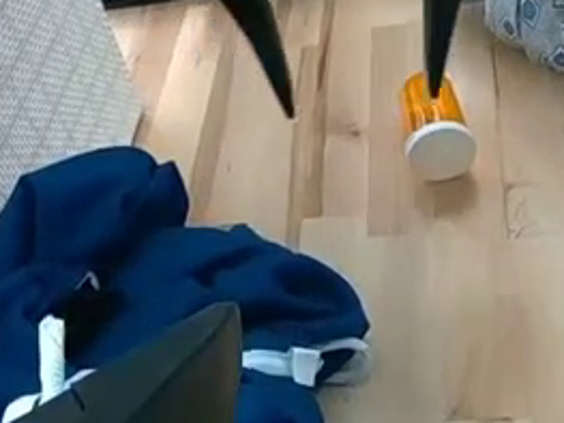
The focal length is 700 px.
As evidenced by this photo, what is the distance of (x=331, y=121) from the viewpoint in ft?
1.717

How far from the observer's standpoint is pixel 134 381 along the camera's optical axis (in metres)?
0.079

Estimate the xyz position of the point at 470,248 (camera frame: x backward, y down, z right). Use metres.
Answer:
(-0.421, 0.023, 0.118)

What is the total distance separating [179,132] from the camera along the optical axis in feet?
1.832

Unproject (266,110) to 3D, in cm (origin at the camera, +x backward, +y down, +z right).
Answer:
(-55.0, -7.9, -1.0)

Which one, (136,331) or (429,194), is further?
(429,194)

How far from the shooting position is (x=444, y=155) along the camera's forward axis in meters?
0.444

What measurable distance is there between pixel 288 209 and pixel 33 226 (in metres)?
0.186

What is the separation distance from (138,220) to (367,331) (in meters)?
0.146

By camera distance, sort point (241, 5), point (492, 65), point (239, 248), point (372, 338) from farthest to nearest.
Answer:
point (492, 65)
point (372, 338)
point (239, 248)
point (241, 5)

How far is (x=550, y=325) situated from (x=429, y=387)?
0.251 ft

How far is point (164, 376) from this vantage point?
3.12 inches

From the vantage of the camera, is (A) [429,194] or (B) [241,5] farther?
(A) [429,194]

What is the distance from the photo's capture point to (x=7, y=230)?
33.7cm

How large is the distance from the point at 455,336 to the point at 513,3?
0.243 metres

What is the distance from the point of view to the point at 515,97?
49.1cm

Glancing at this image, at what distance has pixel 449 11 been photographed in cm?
30.0
